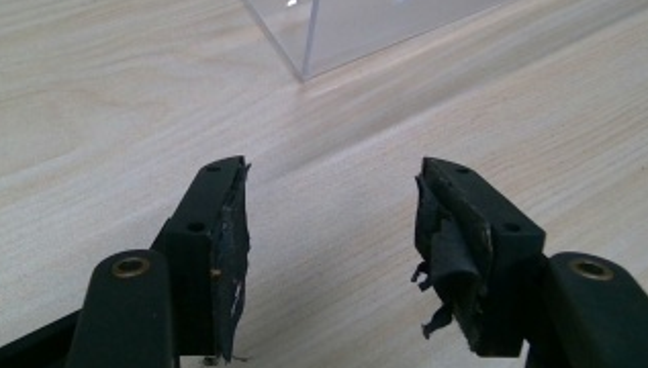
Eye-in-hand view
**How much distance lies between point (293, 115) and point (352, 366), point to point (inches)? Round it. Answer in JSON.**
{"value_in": 4}

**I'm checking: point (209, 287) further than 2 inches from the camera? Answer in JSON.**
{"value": true}

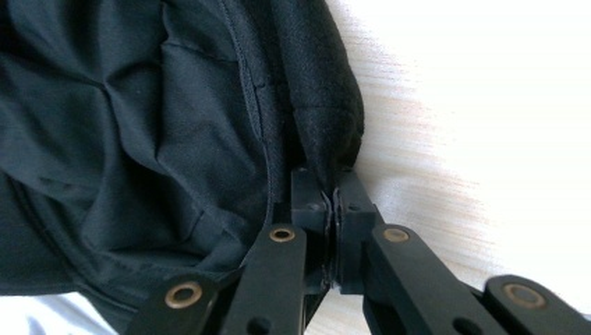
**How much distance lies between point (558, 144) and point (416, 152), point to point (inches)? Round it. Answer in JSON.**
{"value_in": 2}

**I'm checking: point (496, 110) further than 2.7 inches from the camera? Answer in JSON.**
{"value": true}

